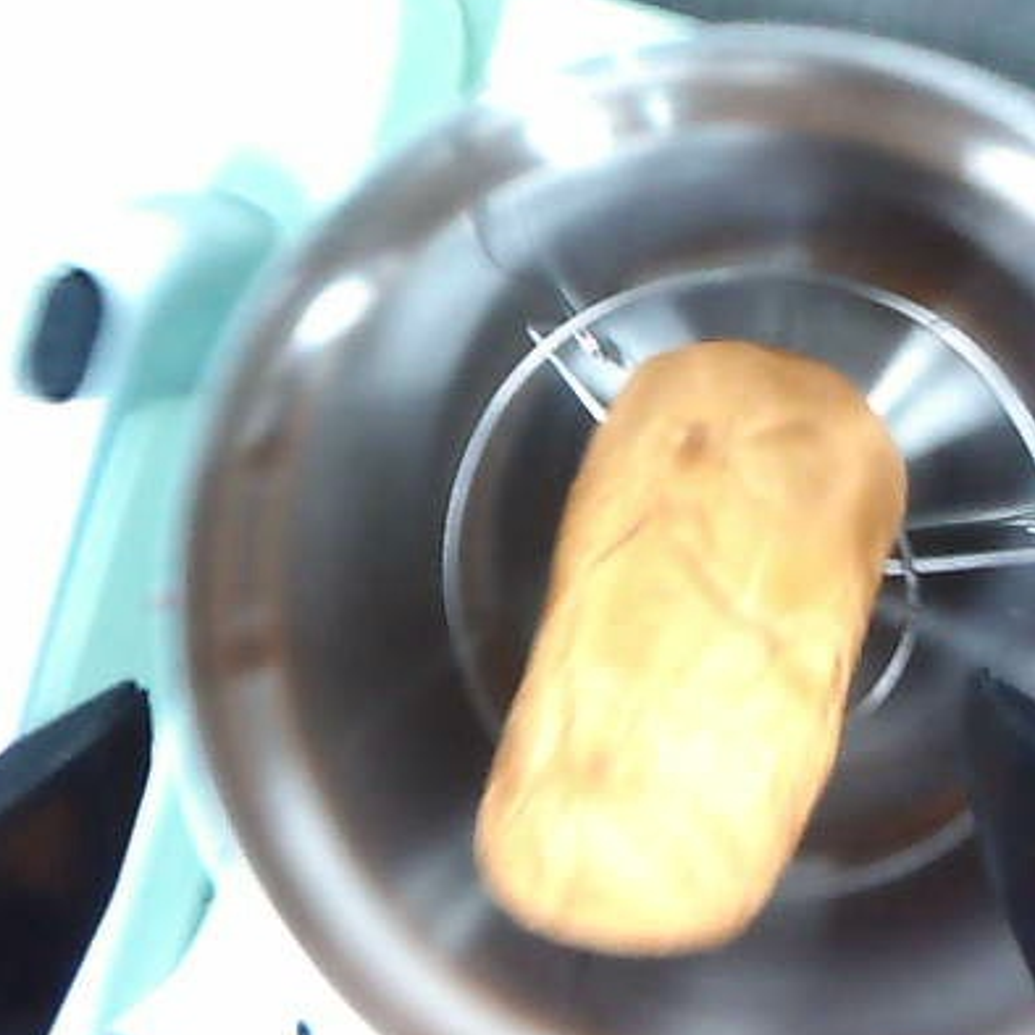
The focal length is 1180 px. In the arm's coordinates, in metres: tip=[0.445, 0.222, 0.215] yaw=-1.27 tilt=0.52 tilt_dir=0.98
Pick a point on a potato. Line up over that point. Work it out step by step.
Potato: pixel (665, 757)
Where the gripper would land: (661, 657)
Gap right in the image ~ 0.000 m
Gap up in the image ~ -0.013 m
Image right, in the arm's axes = (cos(yaw), sin(yaw)) = (cos(-1.27), sin(-1.27)) = (0.296, -0.955)
Image up, in the arm's axes = (-sin(yaw), cos(yaw)) = (0.955, 0.296)
Move = gap right * image right + gap up * image up = 0.000 * (0.296, -0.955) + (-0.013) * (0.955, 0.296) = (-0.012, -0.004) m
Target = tip + move = (0.445, 0.222) + (-0.012, -0.004) = (0.433, 0.218) m
Length of the move = sqrt((-0.012)**2 + (-0.004)**2) = 0.013 m
Lined up to begin with (within 0.02 m)? 0.013 < 0.02, so yes
